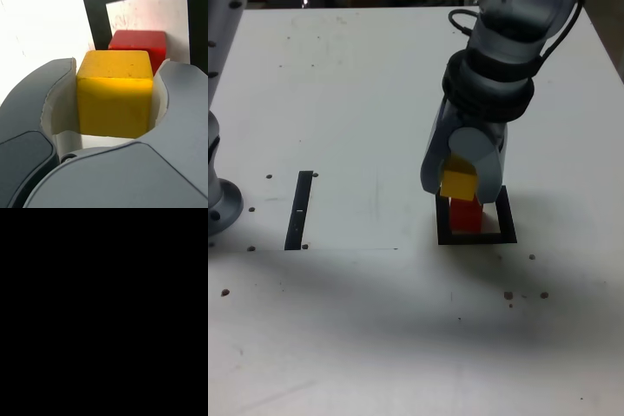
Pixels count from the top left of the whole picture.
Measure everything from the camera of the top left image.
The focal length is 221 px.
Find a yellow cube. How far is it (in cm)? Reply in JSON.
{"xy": [114, 93], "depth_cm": 11.2}
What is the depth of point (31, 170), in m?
0.063
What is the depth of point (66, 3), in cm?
19.3
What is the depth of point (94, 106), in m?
0.117
